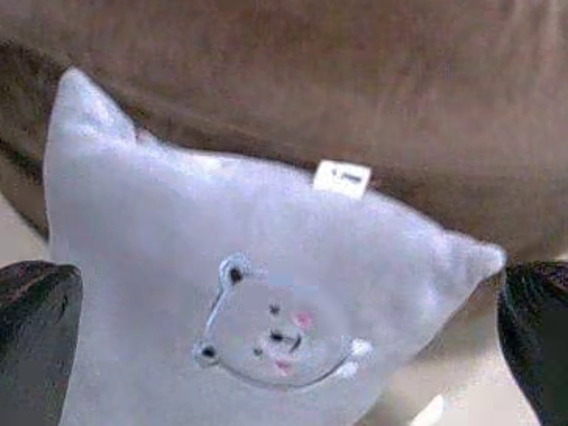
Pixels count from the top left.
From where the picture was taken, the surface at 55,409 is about 3.6 in away.
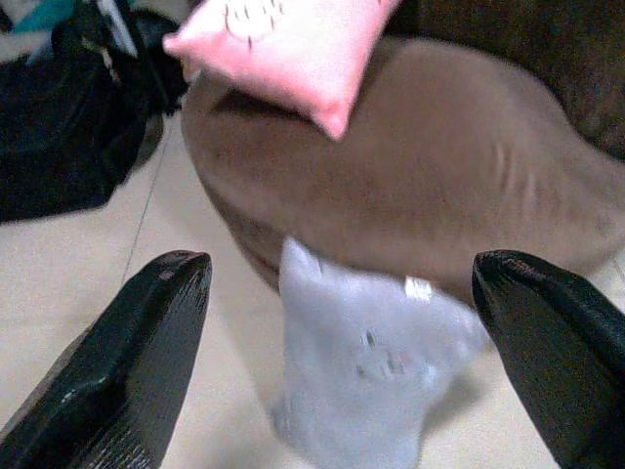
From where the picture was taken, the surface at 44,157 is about 37.4 in away.
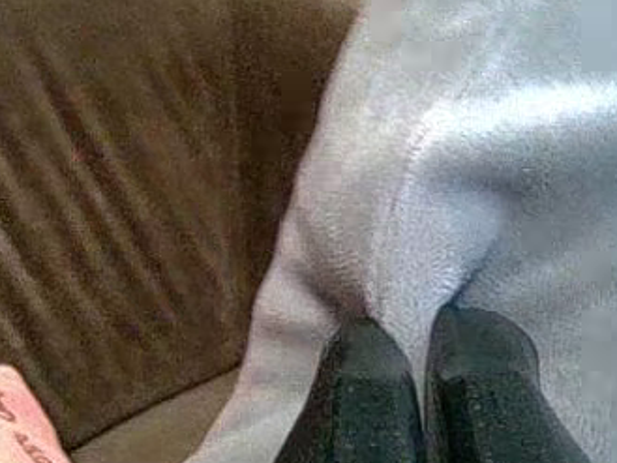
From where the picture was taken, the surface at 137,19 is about 24.4 in away.
